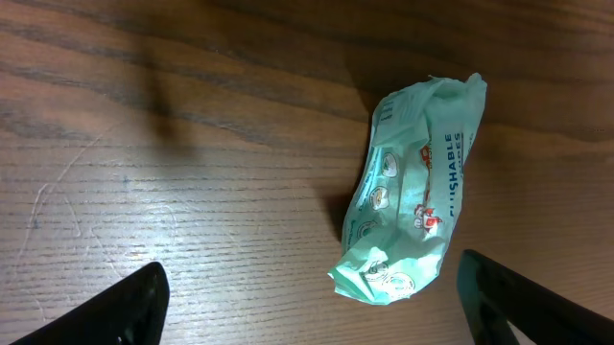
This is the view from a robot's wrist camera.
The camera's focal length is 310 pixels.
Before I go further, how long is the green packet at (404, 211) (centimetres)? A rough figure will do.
about 10 cm
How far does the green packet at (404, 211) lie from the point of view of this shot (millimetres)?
about 144 mm
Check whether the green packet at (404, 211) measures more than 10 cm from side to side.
no
